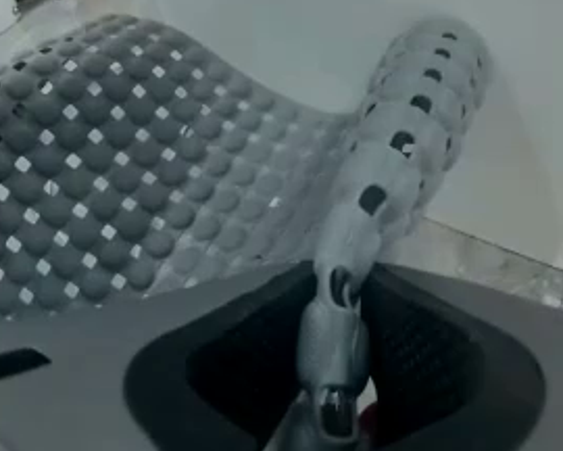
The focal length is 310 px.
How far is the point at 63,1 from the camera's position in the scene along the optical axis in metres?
1.326

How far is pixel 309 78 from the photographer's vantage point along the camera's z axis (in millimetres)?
282

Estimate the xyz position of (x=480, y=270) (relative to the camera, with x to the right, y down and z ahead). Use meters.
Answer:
(0.228, 0.067, 0.339)

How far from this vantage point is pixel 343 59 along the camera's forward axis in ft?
0.786

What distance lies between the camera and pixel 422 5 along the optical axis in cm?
15.5

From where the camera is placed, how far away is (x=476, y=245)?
34.7cm

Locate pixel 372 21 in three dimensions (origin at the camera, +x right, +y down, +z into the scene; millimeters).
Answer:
(64, -147, 190)

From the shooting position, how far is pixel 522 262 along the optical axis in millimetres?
322

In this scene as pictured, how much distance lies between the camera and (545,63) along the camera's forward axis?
13.3cm

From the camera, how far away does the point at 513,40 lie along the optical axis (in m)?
0.134

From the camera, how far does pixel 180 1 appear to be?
32.8 centimetres

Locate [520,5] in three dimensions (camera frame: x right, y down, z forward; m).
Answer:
(0.136, -0.117, 0.114)
